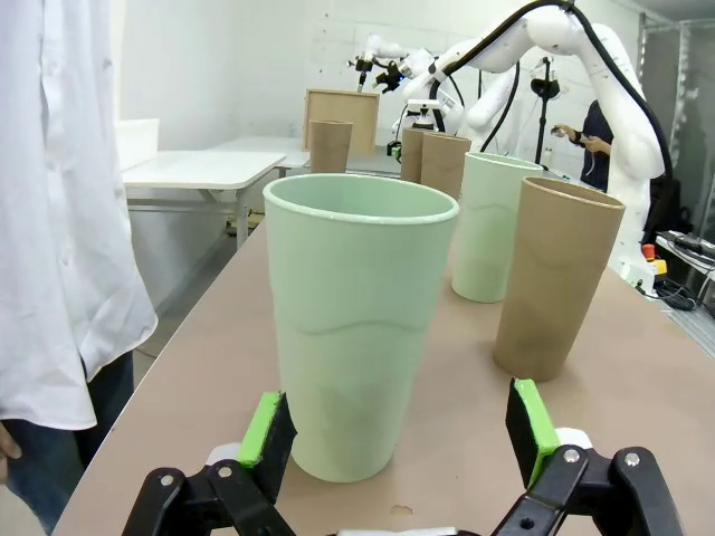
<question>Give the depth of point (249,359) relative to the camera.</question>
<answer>Roughly 12.7 in</answer>
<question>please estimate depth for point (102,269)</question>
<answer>Roughly 16.5 in</answer>
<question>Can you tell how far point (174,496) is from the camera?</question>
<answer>Roughly 3.1 in</answer>
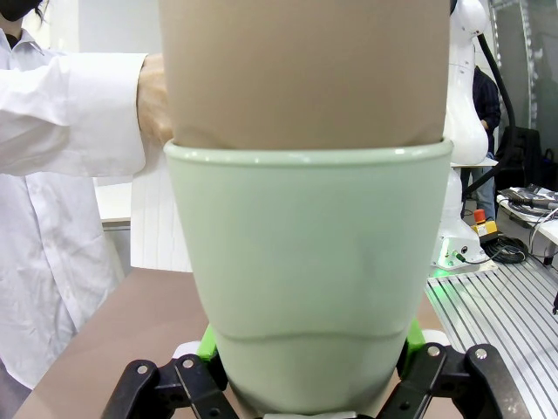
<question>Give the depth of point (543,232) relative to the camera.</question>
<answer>Roughly 28.1 in</answer>
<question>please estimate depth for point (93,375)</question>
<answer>Roughly 14.3 in</answer>
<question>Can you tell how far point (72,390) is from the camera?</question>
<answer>Roughly 13.0 in</answer>
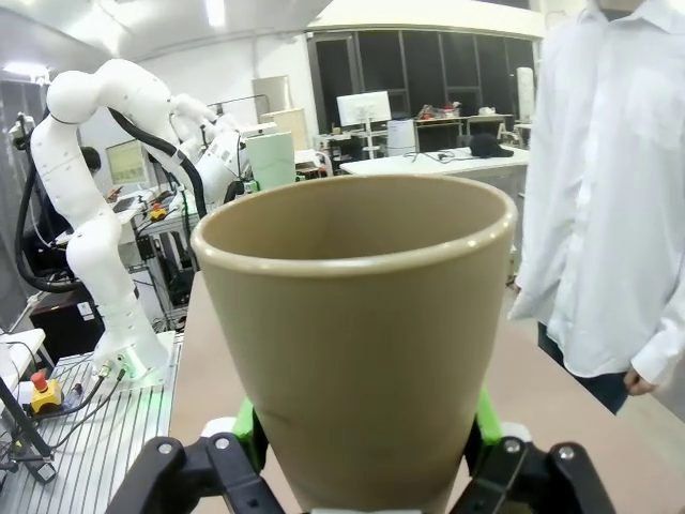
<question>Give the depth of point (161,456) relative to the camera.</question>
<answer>Roughly 3.3 in</answer>
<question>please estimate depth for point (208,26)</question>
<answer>Roughly 170.0 in</answer>
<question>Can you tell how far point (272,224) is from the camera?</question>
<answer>Roughly 4.6 in</answer>
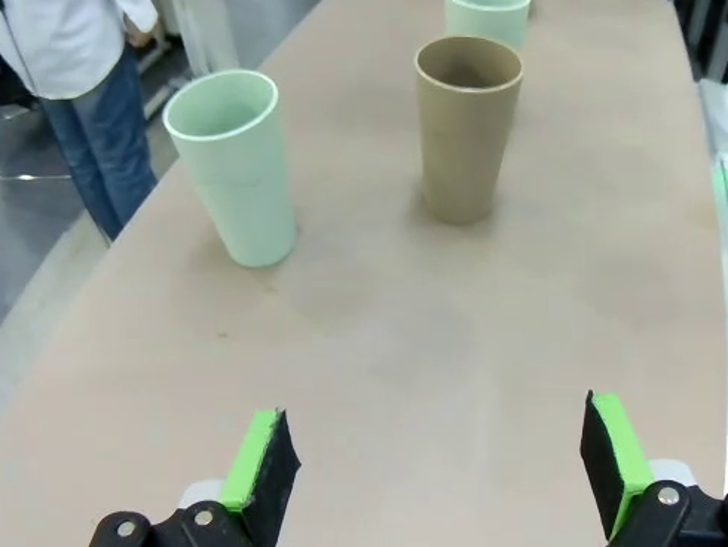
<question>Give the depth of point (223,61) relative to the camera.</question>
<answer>Roughly 88.2 in</answer>
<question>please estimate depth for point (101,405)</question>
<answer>Roughly 16.4 in</answer>
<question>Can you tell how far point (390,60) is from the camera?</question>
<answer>Roughly 27.3 in</answer>
